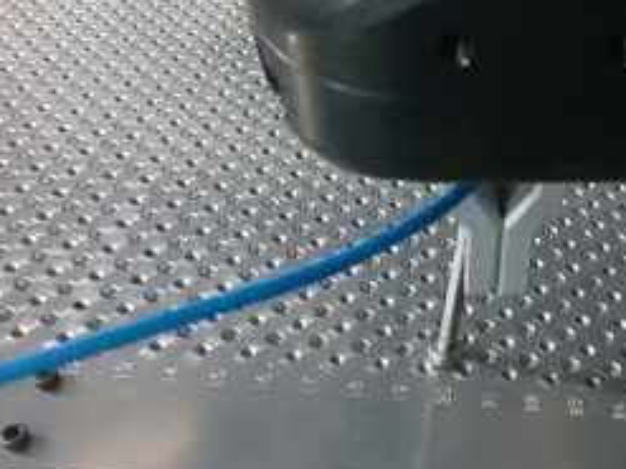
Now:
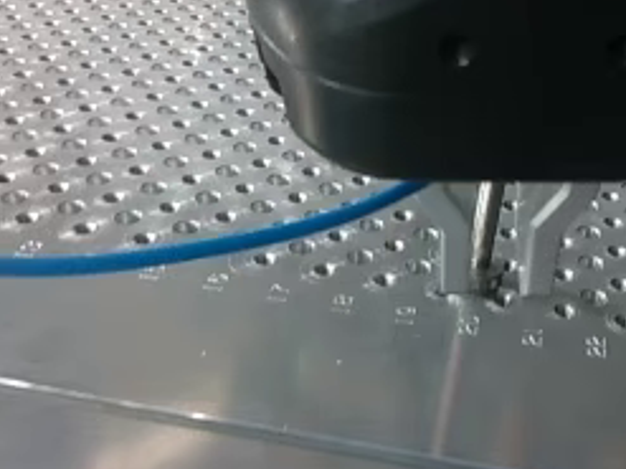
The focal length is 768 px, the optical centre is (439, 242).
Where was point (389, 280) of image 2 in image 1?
[384, 363]
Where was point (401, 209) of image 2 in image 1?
[384, 296]
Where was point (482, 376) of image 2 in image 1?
[458, 438]
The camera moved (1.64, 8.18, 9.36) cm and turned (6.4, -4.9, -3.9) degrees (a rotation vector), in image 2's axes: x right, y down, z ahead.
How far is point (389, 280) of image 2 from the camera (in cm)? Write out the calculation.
In image 1: (384, 363)
Lens distortion: small
With the camera's turn undone = (384, 363) rotated by (-6.4, 4.9, 3.9) degrees = (438, 450)
Parallax in y = 450 − 280 = 170 px
Pixels from centre = 450 − 242 = 208 px
Depth = (focal length × move down − pixels from centre × move ahead) / parallax = (768 × 8.18 − 208 × 9.36) / 170 = (6282.24 − 1946.88) / 170 = 4335.36 / 170 = 25.5 cm
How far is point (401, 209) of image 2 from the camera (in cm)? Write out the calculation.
In image 1: (384, 296)
Lens distortion: small
With the camera's turn undone = (384, 296) rotated by (-6.4, 4.9, 3.9) degrees = (443, 381)
Parallax in y = 381 − 209 = 172 px
Pixels from centre = 381 − 242 = 139 px
Depth = (focal length × move down − pixels from centre × move ahead) / parallax = (768 × 8.18 − 139 × 9.36) / 172 = (6282.24 − 1301.04) / 172 = 4981.2 / 172 = 29.0 cm
